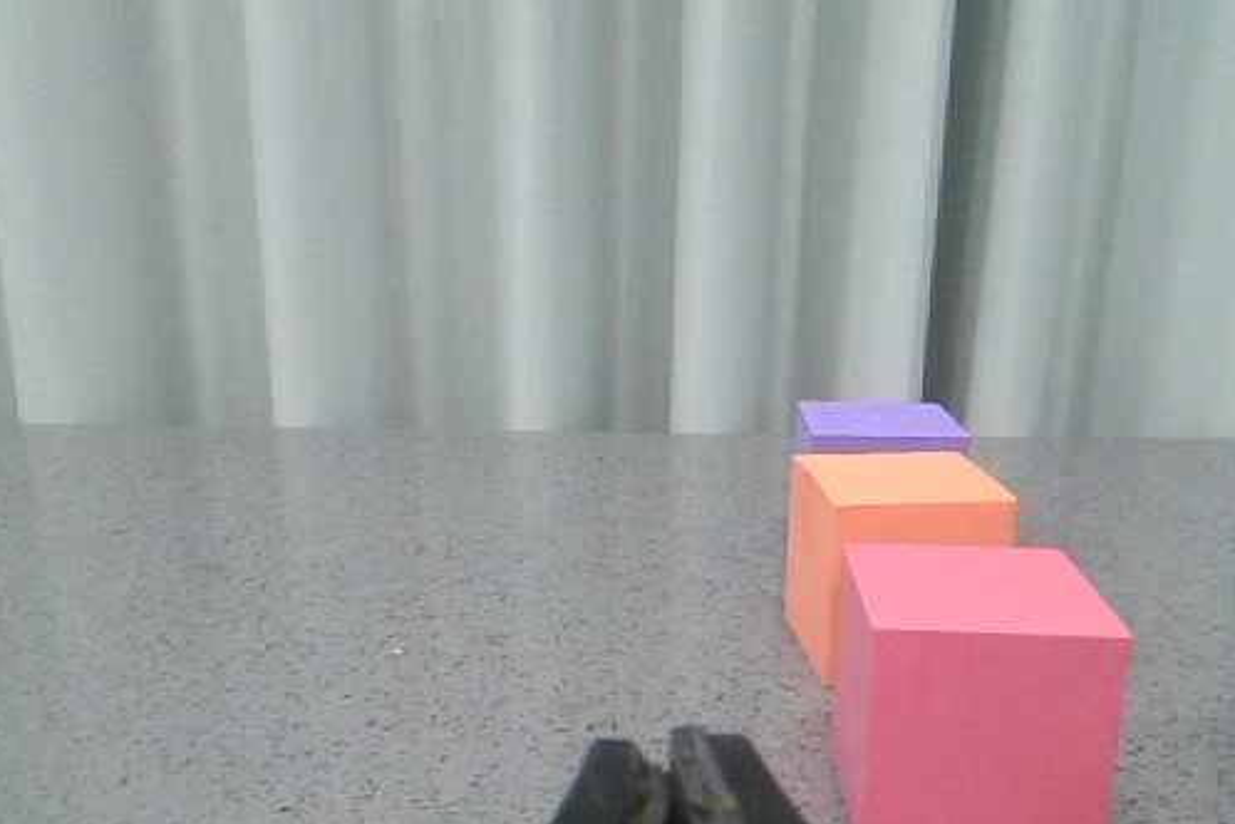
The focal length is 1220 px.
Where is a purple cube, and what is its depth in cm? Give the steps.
Location: (829, 428)
Opposite edges: (797, 428), (963, 428)
Size in pixels = 963 - 797 = 166 px
Actual size ≈ 6.4 cm
Depth = focal length · actual size / size in pixels = 1220 · 6.4 / 166 = 47.0 cm
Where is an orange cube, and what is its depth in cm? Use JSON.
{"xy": [913, 495], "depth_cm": 38.4}
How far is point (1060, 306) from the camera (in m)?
0.691
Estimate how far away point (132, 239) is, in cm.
68.6
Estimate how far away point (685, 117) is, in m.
0.647
